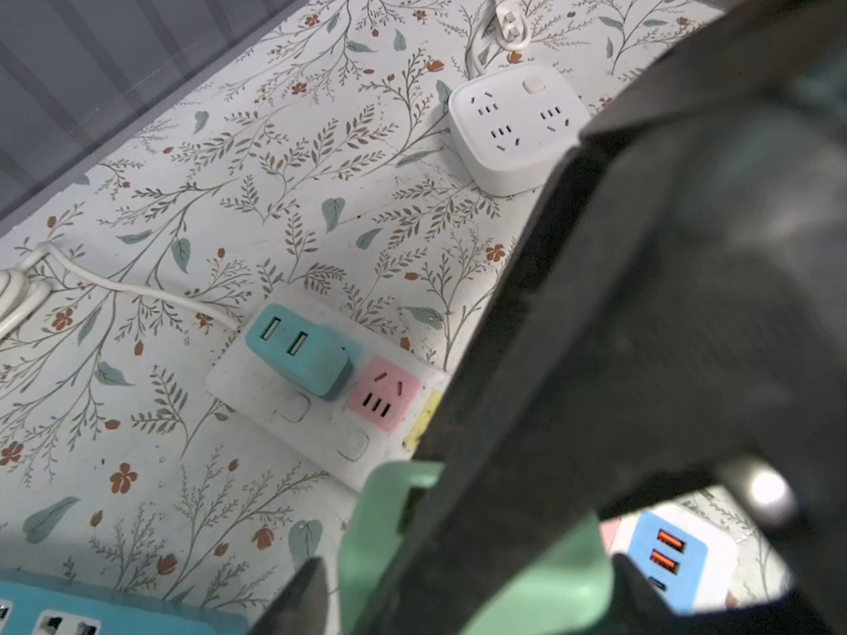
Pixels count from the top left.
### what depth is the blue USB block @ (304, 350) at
Around 228 mm.

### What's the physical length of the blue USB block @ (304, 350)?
Around 55 mm.

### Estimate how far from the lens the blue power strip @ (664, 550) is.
Around 226 mm.

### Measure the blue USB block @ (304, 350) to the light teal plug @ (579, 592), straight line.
Around 193 mm.

